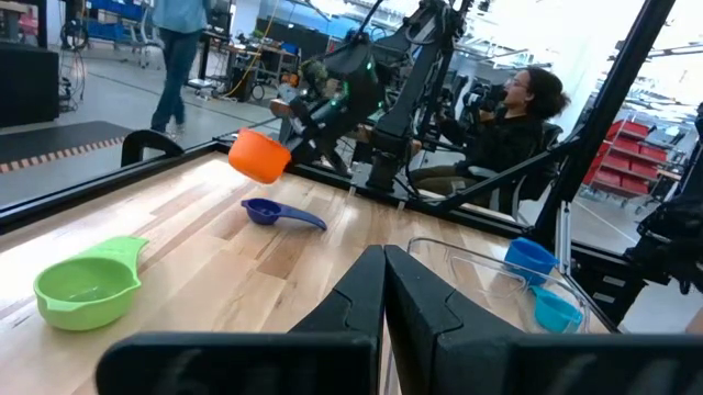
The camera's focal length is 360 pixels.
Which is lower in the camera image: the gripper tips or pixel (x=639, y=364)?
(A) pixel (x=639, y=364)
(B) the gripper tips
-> A
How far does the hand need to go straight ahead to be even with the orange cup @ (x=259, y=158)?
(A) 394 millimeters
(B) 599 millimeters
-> A
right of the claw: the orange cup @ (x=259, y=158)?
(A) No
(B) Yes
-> A
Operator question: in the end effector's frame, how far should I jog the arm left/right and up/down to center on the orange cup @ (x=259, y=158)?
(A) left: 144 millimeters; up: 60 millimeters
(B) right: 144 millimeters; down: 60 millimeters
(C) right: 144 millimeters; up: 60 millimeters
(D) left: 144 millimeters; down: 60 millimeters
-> D
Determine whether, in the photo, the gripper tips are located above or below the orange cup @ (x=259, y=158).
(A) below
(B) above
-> A
